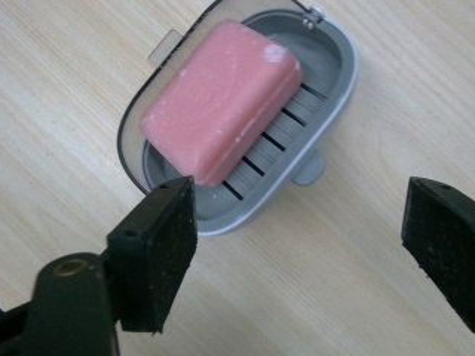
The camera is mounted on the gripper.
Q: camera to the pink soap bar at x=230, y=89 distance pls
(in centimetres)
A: Close to 15.5 cm.
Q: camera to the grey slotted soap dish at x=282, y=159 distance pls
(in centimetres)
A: Close to 16.7 cm.
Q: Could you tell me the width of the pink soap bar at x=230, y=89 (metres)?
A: Looks like 0.052 m.
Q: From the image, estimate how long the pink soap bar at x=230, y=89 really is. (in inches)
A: close to 3.0 in
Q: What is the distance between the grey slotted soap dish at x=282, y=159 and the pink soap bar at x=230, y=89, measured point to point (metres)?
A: 0.043 m or so.
